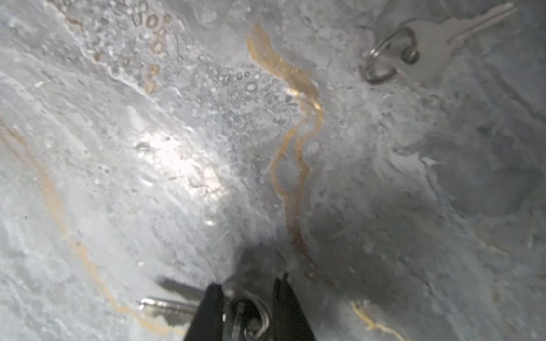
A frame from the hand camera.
**Estimate the distance that separates pixel (x=34, y=28) and pixel (x=8, y=149). Measure in cm.**
4.1

**From where this photo was taken, how far away is the key near (x=167, y=306)? Measure in cm.**
11.7

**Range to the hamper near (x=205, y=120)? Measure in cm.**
No hamper in this image

